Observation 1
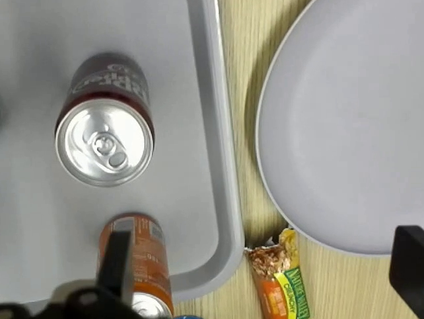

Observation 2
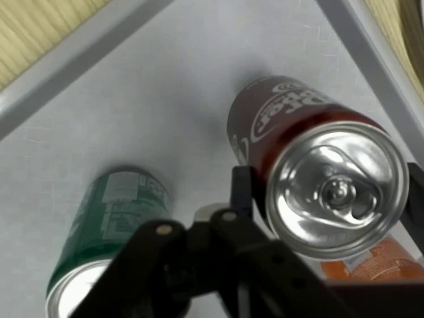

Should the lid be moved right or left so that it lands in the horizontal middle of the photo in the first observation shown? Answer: right
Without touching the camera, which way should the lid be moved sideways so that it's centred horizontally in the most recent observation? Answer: left
